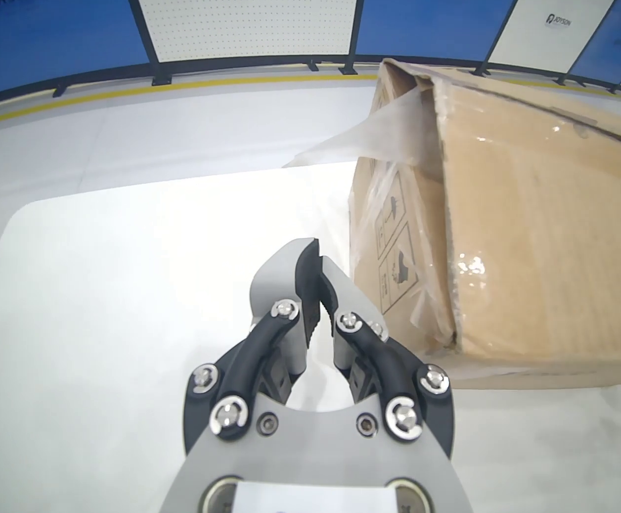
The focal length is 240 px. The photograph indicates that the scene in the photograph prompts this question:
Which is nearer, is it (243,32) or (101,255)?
(101,255)

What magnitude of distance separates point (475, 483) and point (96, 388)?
335 millimetres

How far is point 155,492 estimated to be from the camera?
167 mm

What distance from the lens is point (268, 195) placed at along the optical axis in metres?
0.32

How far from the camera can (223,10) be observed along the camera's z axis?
1462mm

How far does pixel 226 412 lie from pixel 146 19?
89.35 inches

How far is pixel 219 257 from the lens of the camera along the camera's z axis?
0.893ft

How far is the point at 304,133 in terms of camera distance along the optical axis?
4.835ft

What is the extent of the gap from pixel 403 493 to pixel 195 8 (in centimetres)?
226.2

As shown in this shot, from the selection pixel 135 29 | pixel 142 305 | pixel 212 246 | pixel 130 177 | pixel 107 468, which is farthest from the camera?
pixel 135 29

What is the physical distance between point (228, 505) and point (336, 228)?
27.2cm

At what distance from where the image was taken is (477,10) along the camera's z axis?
1.70 metres

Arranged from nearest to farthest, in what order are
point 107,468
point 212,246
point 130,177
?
point 107,468, point 212,246, point 130,177

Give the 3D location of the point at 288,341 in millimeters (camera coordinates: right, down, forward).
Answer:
(-8, 30, 85)

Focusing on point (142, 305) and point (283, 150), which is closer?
point (142, 305)

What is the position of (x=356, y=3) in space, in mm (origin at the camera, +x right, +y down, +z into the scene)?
(324, -1830, 1578)

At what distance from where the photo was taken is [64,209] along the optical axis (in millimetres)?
294

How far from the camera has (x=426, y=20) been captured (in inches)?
68.24

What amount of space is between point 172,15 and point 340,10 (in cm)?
113.9

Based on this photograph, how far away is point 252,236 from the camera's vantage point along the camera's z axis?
11.40 inches

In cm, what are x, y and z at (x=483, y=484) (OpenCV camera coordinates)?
(14.4, 19.1, 17.2)

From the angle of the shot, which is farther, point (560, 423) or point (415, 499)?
point (560, 423)

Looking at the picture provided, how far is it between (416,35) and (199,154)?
2028 mm
